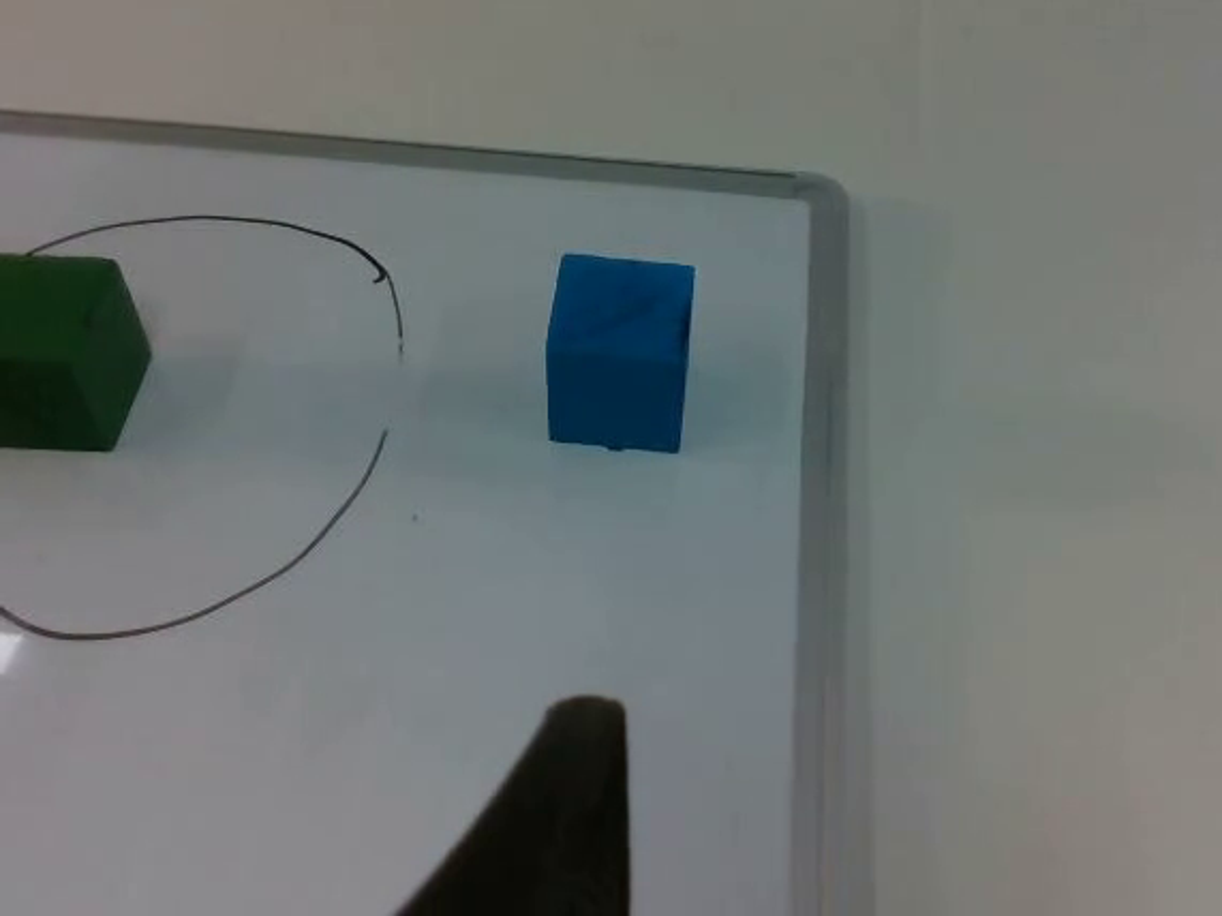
* **the blue cube near column 623, row 352 physical width:** 0.049 m
* **depth reading for the blue cube near column 623, row 352:** 0.442 m
* **the green cube near column 65, row 377 distance from viewpoint:** 0.438 m
